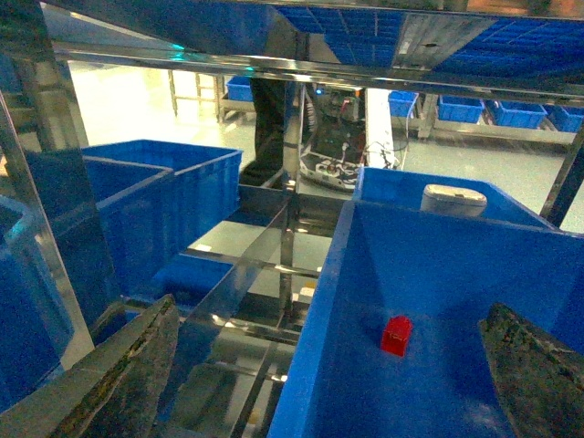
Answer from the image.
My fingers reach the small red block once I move 0.120 metres to the right, 0.297 metres down and 0.270 metres forward.
